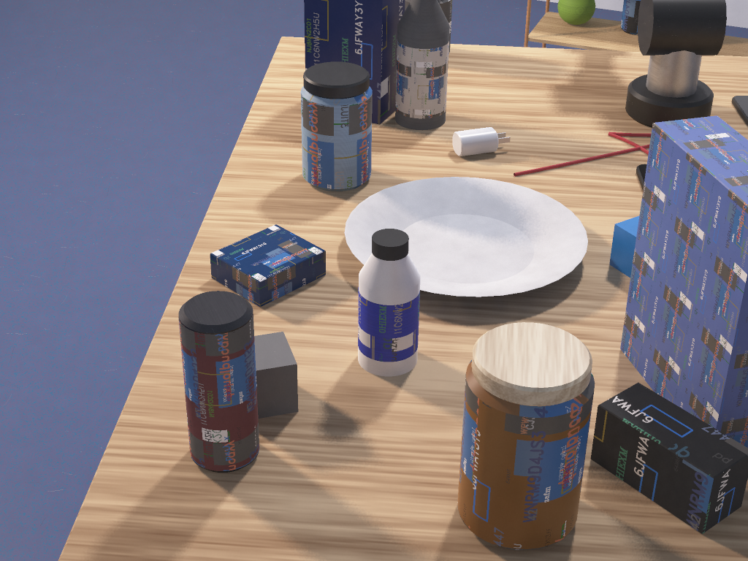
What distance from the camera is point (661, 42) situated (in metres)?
1.410

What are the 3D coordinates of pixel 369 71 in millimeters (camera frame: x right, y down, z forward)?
(-5, -245, 1432)

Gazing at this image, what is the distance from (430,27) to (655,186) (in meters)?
0.501

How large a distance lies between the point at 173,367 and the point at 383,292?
19.6cm

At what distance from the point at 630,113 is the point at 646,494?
0.691 m

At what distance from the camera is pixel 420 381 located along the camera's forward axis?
40.30 inches

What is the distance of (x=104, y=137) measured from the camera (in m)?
3.193

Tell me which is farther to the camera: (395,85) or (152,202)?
(152,202)

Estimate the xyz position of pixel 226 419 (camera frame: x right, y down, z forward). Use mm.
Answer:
(-107, 102, 891)

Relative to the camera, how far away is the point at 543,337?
0.830 metres

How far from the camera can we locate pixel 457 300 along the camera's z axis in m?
1.132

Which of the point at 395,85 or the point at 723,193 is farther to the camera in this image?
the point at 395,85

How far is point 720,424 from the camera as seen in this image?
0.921 m

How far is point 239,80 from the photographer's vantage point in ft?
11.587

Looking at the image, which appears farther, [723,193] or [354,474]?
[354,474]

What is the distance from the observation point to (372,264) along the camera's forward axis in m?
0.991

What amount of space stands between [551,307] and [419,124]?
0.400 meters
